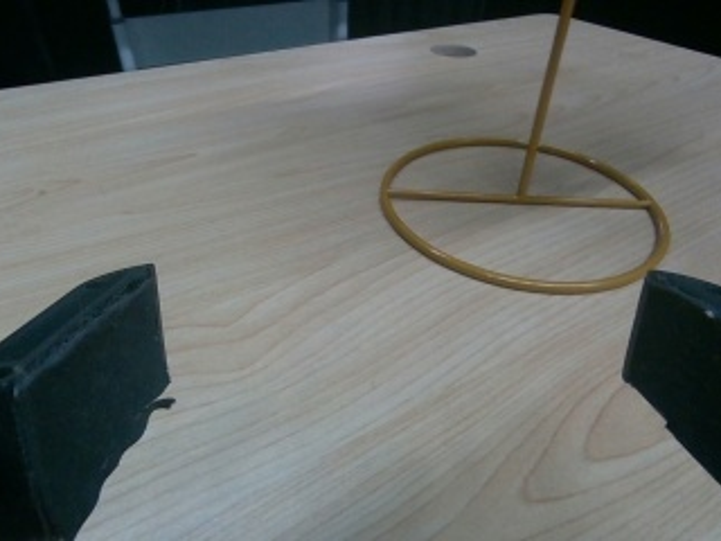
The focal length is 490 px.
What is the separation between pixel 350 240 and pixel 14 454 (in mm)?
207

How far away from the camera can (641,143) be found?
36.0 cm

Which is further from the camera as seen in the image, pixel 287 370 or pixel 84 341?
pixel 287 370

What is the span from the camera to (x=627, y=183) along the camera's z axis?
0.303 m

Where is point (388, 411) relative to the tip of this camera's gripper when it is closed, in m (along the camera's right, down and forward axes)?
(0.003, 0.043, 0.062)

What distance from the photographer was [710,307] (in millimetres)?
74

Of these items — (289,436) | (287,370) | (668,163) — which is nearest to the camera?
(289,436)

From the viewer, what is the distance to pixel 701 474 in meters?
0.160

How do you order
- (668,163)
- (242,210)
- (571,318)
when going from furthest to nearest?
1. (668,163)
2. (242,210)
3. (571,318)

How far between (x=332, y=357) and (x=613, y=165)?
0.249 m

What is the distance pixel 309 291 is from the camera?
0.731ft

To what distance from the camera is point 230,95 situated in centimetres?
41.1

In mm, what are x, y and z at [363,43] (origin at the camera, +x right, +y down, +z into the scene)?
(3, -251, 540)

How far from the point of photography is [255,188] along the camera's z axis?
0.964 ft

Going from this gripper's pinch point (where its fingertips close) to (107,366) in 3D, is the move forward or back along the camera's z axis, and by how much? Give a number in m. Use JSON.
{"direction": "back", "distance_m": 0.043}

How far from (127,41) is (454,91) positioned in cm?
142.5

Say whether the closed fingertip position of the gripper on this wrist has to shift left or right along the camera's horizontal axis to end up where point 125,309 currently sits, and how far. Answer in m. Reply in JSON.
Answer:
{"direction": "left", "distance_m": 0.044}

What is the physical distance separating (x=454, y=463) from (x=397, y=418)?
2.4 centimetres

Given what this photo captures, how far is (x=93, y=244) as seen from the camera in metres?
0.246

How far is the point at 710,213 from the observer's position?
288 millimetres

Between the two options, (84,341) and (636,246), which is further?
(636,246)

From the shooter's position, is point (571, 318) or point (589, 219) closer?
point (571, 318)

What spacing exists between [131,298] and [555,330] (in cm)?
17.9

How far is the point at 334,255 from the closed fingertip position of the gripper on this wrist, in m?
0.133

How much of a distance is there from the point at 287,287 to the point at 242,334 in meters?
0.034

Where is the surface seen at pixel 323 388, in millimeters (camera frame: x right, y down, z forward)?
(-14, 44, 182)

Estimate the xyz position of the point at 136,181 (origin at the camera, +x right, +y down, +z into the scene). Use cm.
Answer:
(-13.8, -5.5, 29.6)
